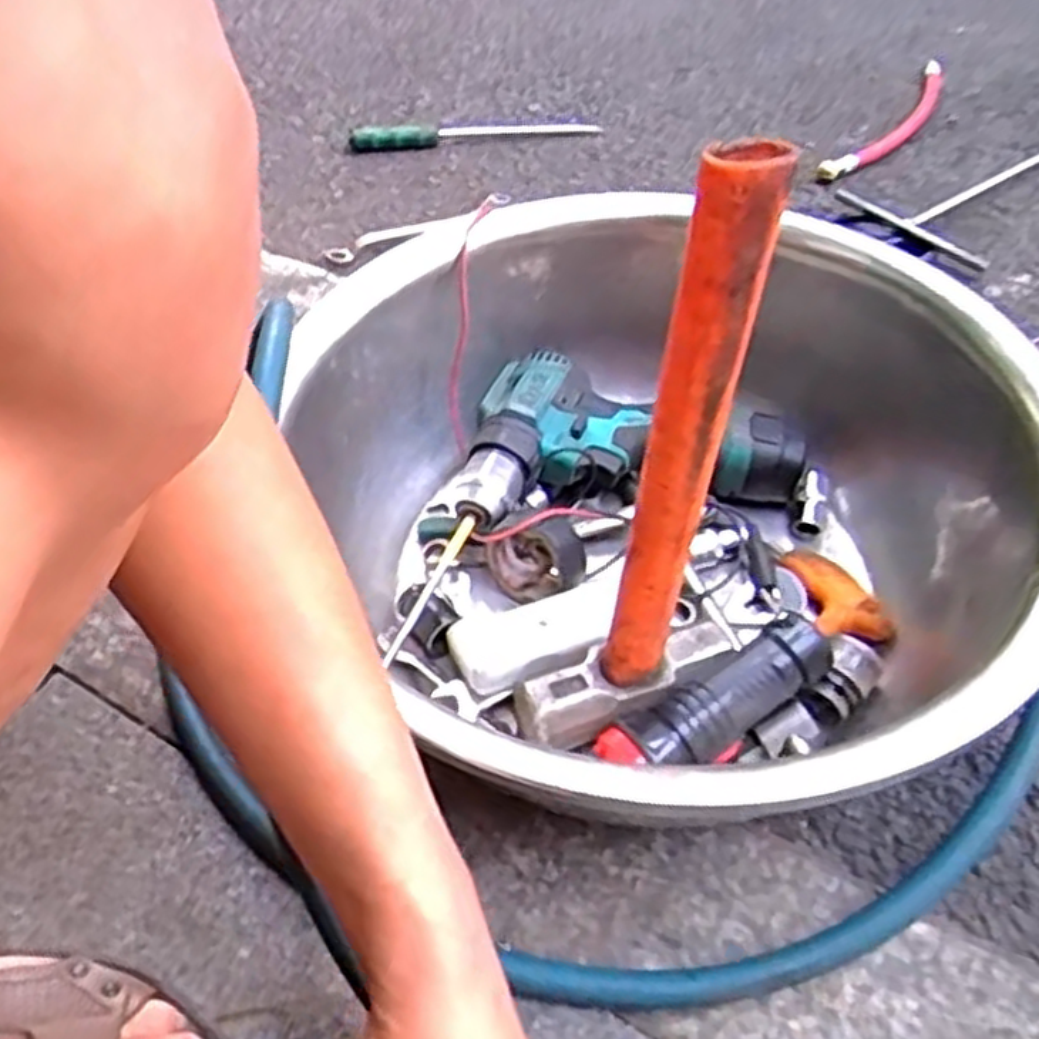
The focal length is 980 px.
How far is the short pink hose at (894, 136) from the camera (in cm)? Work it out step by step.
Endpoints: (821, 184), (943, 70)
Physical span ≈ 17.8 cm
Apparent span = √((943 − 821)² + (184 − 70)²) = 167 px
Distance from the camera = focal length × physical span ÷ apparent span = 980 × 17.8 ÷ 167 = 104.5 cm
